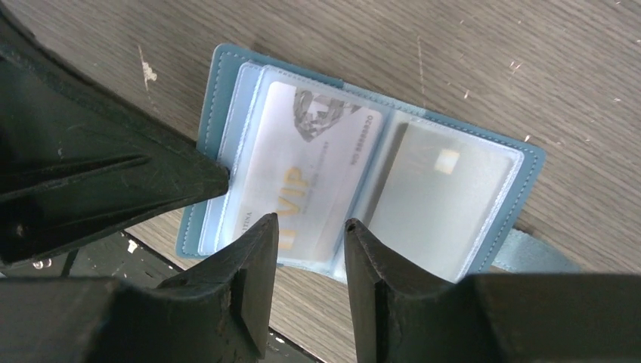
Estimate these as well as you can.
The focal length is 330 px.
How far past the fingertips, in the pointing direction, is the whitish-grey credit card at column 319, row 130, in mm? Return JSON.
=> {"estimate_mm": 31}
How far forward along the gripper's pointing direction does the card holder at column 335, row 153 sit relative to the gripper's fingertips, in mm? Return JSON.
=> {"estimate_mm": 27}
Which way should I jog the tool to line it up with the card holder at column 335, row 153, left or right? Return JSON.
=> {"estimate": "right"}
